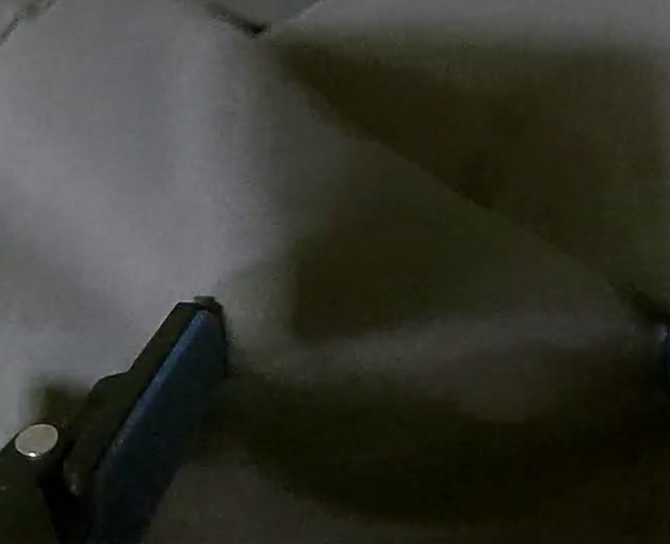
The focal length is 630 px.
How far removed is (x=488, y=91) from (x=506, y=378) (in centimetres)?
5.2

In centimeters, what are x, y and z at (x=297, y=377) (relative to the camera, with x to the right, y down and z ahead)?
(-0.7, 1.9, 11.0)

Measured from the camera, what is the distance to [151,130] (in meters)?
0.116

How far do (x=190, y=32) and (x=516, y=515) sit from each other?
10.8 centimetres

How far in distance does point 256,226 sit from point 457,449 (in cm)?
5.2

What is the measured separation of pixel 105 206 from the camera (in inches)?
4.71

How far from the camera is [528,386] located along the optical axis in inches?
4.04

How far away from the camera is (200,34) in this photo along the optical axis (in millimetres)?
113

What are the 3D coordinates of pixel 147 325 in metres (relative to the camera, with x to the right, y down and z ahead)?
(-0.037, 0.011, 0.118)

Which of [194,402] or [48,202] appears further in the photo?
[48,202]

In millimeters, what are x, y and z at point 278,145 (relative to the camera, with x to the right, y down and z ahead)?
(-10, -22, 109)

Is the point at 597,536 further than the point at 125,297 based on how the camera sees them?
No

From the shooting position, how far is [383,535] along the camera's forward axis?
0.105 meters

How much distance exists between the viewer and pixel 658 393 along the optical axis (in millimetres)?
101

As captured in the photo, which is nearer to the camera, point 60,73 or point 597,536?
point 597,536

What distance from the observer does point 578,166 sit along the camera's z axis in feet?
0.350

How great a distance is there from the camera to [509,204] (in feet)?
0.356

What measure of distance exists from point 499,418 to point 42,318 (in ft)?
0.307

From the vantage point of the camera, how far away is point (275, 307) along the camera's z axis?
11.0 centimetres

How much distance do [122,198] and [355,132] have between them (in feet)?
0.158

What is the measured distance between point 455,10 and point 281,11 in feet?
0.113
